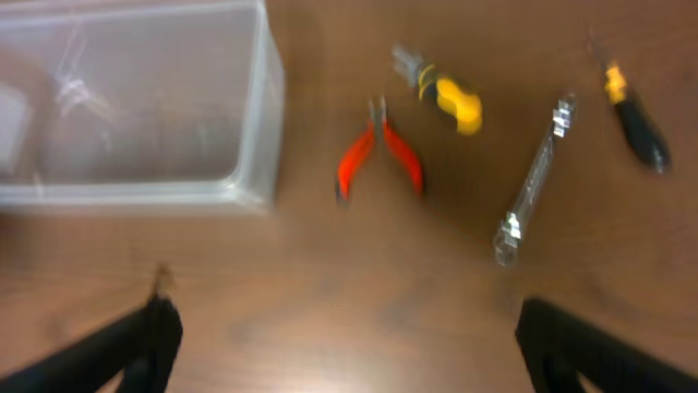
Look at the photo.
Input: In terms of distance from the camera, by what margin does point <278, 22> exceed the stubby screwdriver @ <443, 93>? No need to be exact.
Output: 8 cm
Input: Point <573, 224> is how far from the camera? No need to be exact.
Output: 31 cm
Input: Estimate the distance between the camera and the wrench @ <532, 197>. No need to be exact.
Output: 32 cm
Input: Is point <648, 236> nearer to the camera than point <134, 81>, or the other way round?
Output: point <648, 236>
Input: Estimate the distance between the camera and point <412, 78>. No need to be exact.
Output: 37 cm
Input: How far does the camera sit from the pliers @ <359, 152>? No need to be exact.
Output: 35 cm
